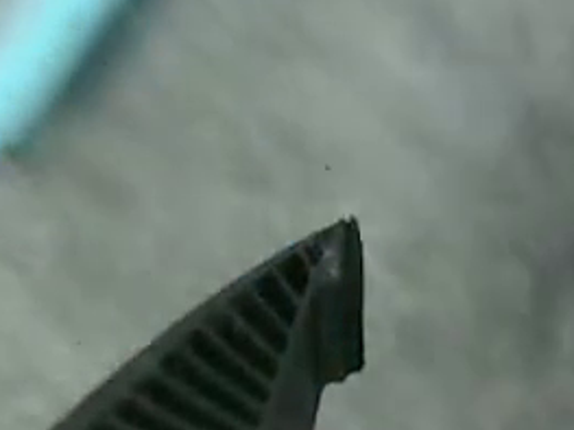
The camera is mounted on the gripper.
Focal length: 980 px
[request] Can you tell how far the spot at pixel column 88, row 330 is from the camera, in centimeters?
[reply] 20.7cm
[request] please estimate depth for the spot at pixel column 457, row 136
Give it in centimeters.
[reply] 21.0cm
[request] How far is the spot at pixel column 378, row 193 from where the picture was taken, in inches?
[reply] 8.2in
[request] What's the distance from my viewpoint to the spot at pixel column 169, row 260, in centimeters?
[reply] 20.8cm
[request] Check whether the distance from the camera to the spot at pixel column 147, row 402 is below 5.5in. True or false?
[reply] True
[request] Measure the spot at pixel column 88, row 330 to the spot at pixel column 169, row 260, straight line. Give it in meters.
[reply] 0.020m
